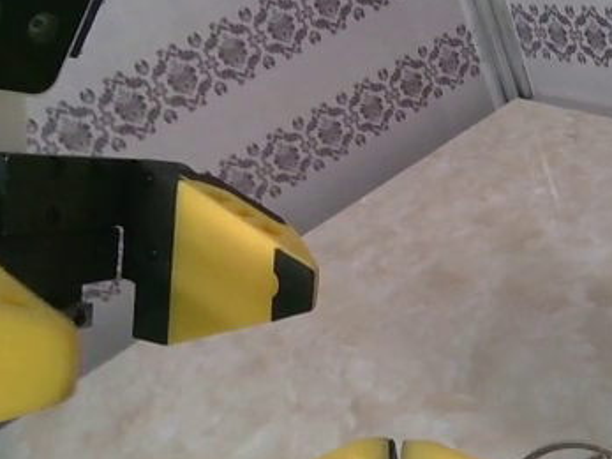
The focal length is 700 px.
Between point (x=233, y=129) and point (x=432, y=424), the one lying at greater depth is point (x=233, y=129).
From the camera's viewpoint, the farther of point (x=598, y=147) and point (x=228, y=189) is point (x=598, y=147).
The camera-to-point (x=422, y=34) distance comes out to 821mm.
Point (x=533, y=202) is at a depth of 631mm.
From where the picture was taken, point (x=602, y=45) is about 704mm away.
